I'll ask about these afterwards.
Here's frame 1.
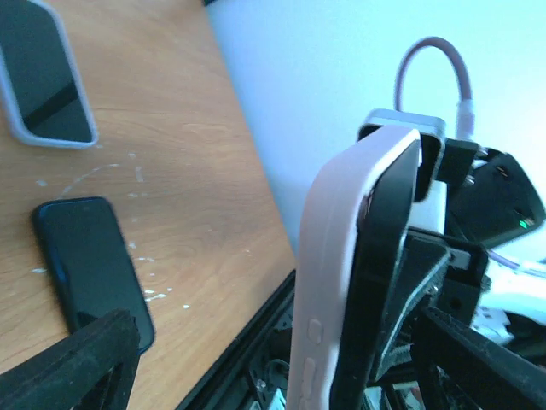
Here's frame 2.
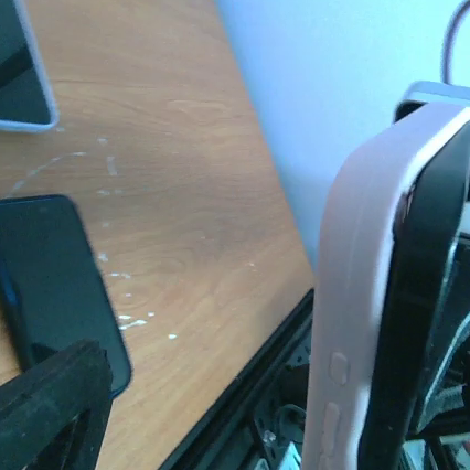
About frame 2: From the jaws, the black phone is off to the left as seen in the photo.
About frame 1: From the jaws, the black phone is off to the left as seen in the photo.
